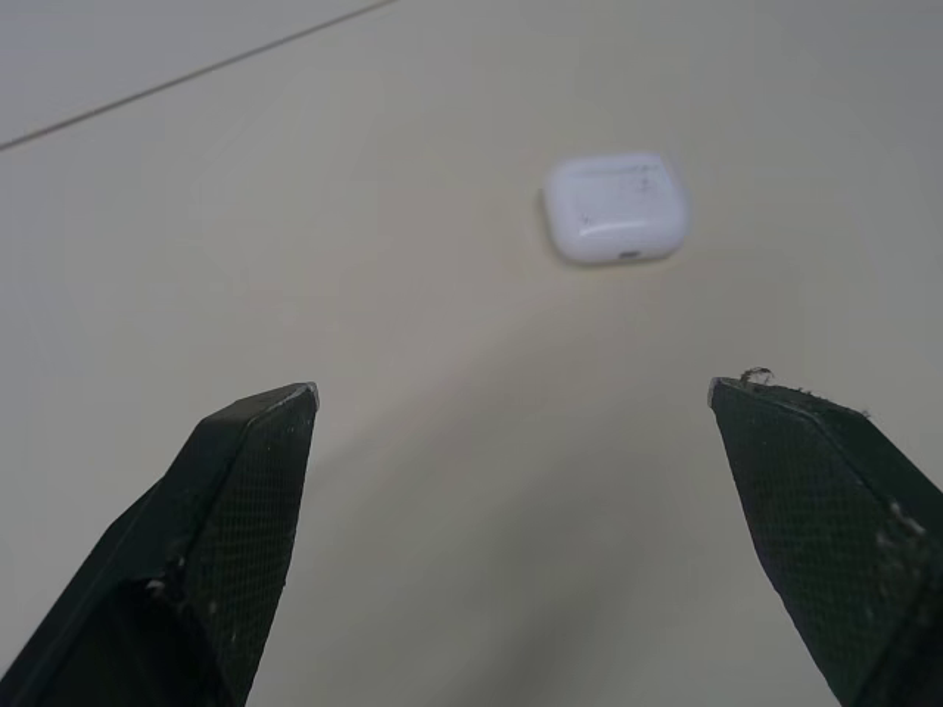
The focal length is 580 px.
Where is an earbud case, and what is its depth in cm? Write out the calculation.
Pixel: (616, 208)
Endpoints: (546, 216), (685, 201)
Size in pixels = √((685 - 546)² + (216 - 201)²) = 140 px
Physical size ≈ 4.8 cm
Depth = focal length × physical size / size in pixels = 580 × 4.8 / 140 = 19.9 cm
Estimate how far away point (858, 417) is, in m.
0.07
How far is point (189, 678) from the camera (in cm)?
6.1
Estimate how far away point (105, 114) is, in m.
0.24
